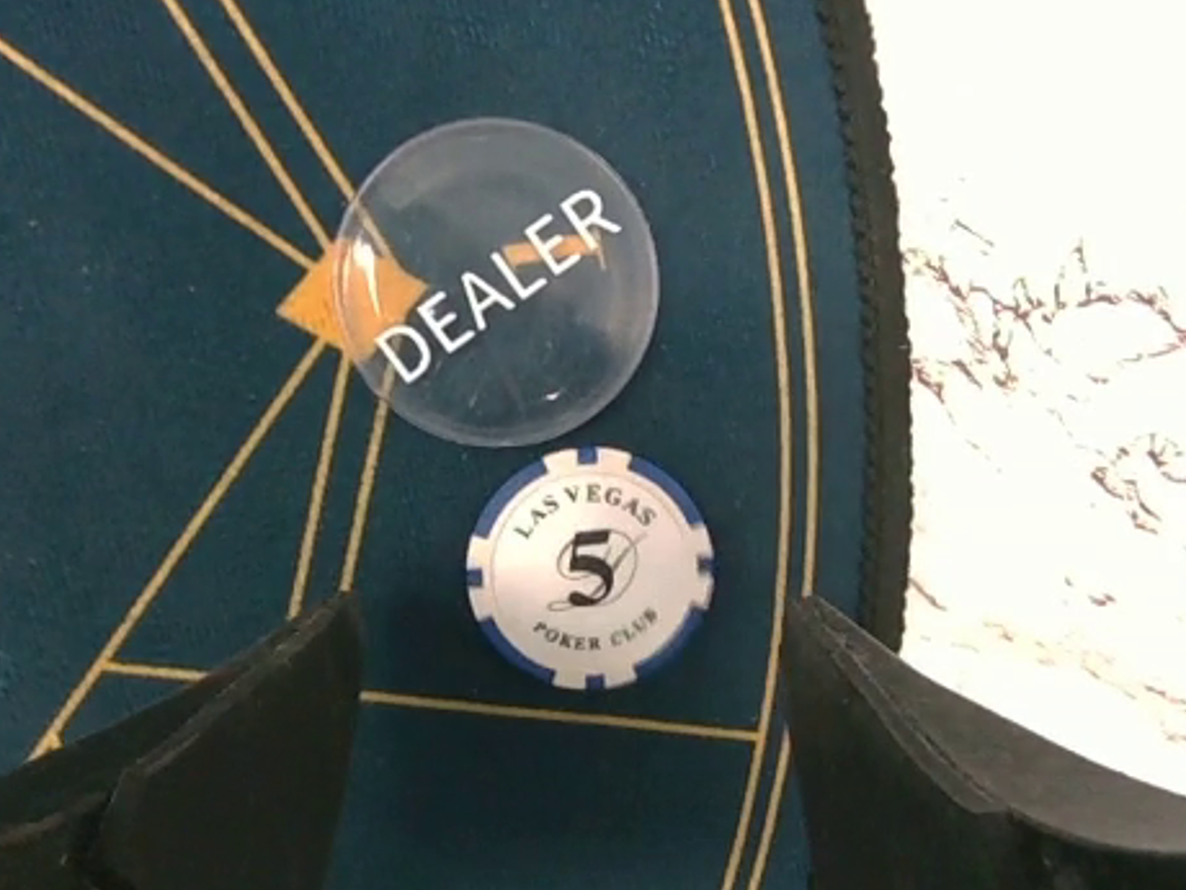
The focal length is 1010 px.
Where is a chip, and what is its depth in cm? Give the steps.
Pixel: (591, 558)
Opposite edges: (488, 503), (692, 633)
Apparent size = sqrt((692 - 488)**2 + (633 - 503)**2) = 242 px
True size ~ 4.0 cm
Distance from the camera = focal length * true size / apparent size = 1010 * 4.0 / 242 = 16.7 cm
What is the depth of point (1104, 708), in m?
0.19
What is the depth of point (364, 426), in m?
0.16
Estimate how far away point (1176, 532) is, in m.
0.18
